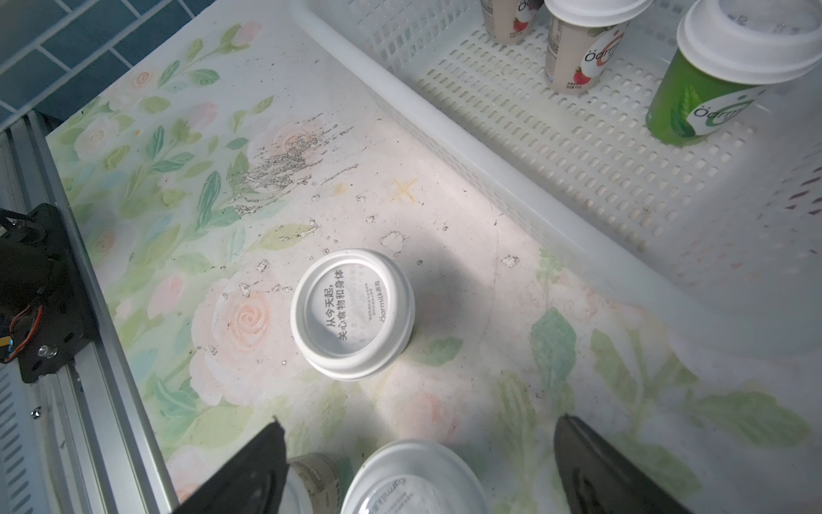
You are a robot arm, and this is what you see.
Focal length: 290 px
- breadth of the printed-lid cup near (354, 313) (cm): 6.9
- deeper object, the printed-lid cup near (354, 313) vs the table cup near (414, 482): printed-lid cup
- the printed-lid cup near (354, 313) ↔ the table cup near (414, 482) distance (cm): 8.2
